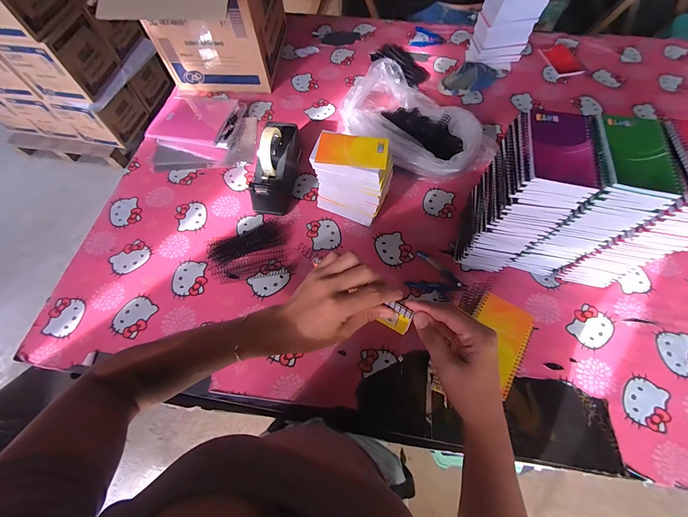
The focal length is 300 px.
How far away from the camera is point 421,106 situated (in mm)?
829

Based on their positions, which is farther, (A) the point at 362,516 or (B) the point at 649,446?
(B) the point at 649,446

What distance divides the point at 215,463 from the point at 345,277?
19.3 centimetres

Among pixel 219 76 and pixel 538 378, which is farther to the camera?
pixel 219 76

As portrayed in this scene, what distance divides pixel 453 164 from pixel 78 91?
2.101 m

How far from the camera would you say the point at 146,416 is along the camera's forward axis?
0.529 meters

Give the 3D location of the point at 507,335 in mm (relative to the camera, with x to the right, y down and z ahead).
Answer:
(264, 123, 491)

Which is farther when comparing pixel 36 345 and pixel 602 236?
pixel 36 345

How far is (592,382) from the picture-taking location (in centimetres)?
54.7

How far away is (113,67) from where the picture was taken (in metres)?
1.779

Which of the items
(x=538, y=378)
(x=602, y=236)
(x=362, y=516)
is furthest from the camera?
(x=538, y=378)

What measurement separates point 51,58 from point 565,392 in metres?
2.395

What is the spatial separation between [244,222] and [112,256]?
29.6cm

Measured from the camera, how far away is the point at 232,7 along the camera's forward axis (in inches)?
27.57

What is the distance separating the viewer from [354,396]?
543 millimetres

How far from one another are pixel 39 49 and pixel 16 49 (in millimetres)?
130

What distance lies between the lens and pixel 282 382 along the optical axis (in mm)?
557

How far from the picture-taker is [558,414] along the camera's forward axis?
1.725ft

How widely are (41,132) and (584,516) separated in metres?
3.566

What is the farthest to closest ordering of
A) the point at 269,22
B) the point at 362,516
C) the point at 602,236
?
the point at 269,22 > the point at 602,236 > the point at 362,516

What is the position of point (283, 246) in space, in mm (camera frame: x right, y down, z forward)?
(-136, -26, 677)

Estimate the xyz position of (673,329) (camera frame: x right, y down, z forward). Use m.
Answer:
(0.632, 0.137, 0.584)

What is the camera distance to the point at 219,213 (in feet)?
2.371
